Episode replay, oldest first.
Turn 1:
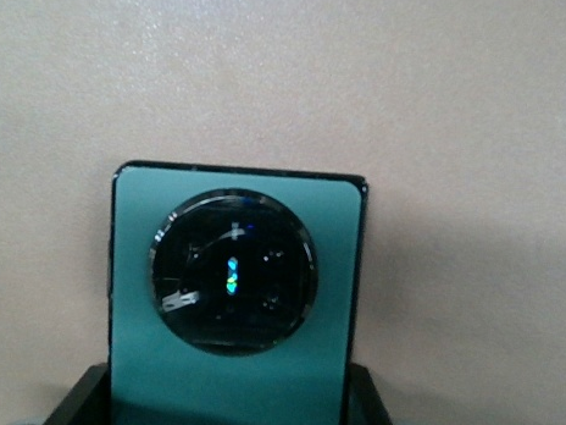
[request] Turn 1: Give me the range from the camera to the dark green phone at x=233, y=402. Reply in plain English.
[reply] It's about 13.7 cm away.
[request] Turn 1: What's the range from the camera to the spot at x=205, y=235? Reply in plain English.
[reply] It's 12.6 cm away.
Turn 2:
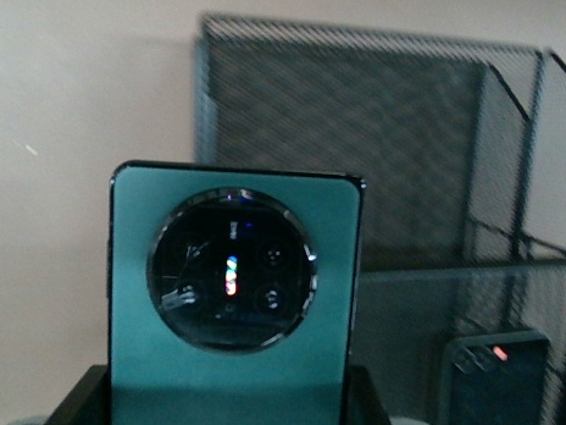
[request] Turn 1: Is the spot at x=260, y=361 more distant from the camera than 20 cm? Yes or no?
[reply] no
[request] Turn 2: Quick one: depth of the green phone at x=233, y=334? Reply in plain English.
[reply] Somewhere near 12.9 cm.
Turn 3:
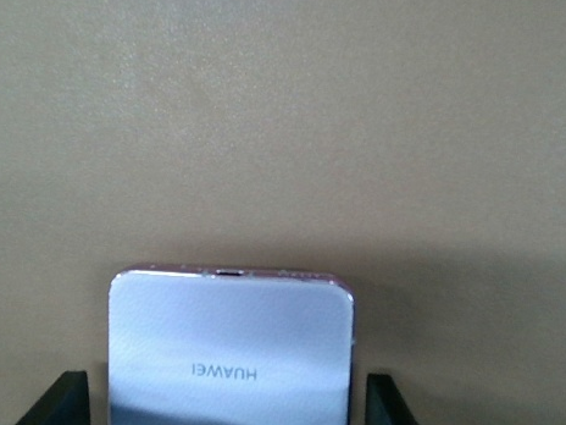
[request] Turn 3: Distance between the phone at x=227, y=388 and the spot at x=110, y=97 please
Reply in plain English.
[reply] Looks like 9.9 cm.
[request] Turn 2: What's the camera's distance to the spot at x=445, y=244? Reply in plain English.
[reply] Looks like 42.4 cm.
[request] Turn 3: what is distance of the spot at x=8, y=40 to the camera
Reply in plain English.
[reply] The depth is 15.1 cm.
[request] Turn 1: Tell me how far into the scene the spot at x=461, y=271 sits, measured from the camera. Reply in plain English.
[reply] It's about 14.5 cm away.
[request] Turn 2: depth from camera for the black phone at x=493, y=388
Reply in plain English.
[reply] Roughly 31.5 cm.
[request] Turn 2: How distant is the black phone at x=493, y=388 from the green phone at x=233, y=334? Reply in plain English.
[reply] Straight line: 25.4 cm.
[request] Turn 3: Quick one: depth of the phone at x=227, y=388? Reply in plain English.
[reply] Estimated at 14.0 cm.
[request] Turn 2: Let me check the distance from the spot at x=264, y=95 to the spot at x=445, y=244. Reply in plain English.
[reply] roughly 20.8 cm
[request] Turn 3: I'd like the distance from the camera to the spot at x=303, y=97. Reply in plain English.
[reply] I'd say 15.1 cm.
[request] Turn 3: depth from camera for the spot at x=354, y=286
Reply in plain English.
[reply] Around 15.5 cm.
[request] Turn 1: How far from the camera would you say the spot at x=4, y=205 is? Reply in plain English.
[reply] About 14.2 cm from the camera.
